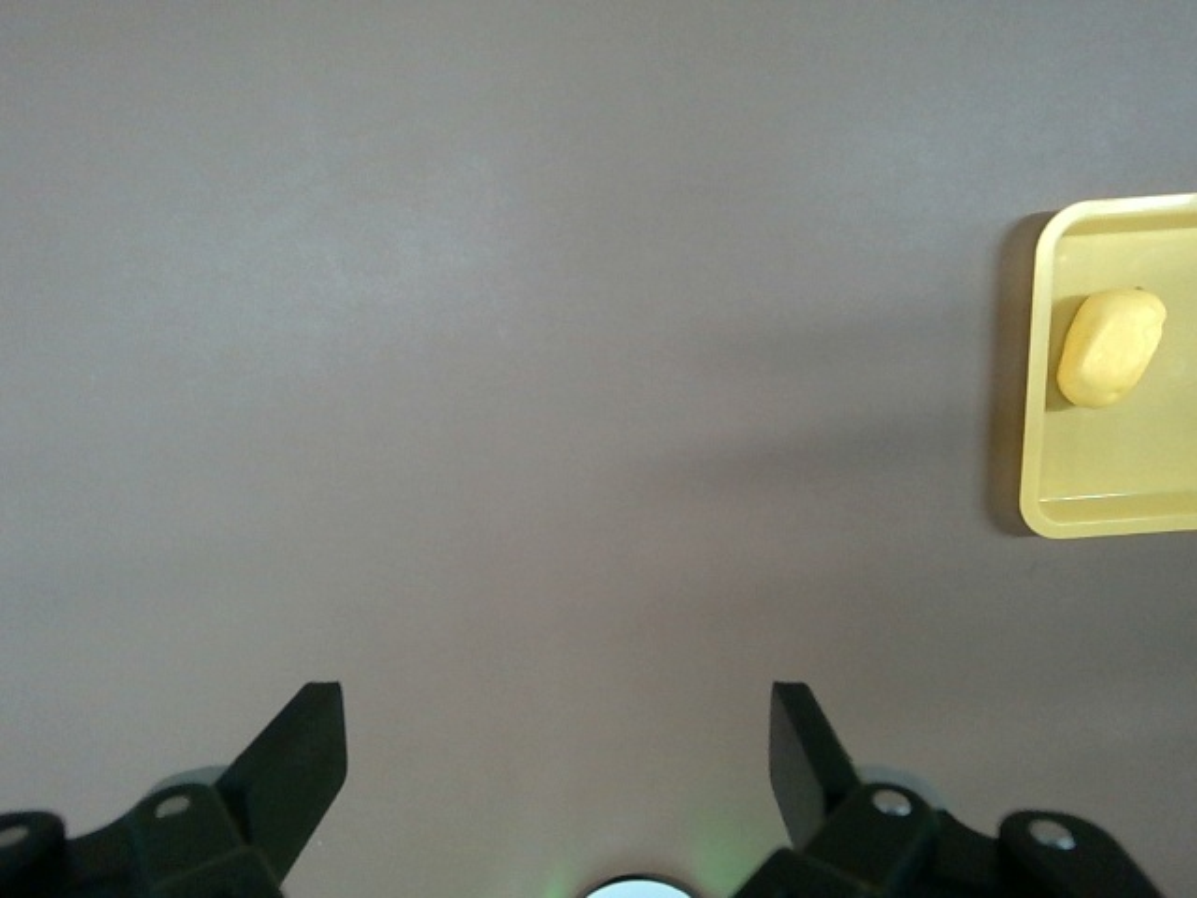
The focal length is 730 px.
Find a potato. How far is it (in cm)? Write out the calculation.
Position in the image: (1108, 345)
Edge pixels: (1079, 405), (1136, 289)
Size in the image = sqrt((1136 - 1079)**2 + (405 - 289)**2) = 129 px
Real size ~ 9.0 cm
Depth = focal length * real size / size in the image = 730 * 9.0 / 129 = 50.9 cm
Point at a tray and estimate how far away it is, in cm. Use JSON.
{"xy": [1123, 515], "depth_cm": 57.8}
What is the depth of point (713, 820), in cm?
65.4
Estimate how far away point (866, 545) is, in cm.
60.0
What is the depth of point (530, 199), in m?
0.55
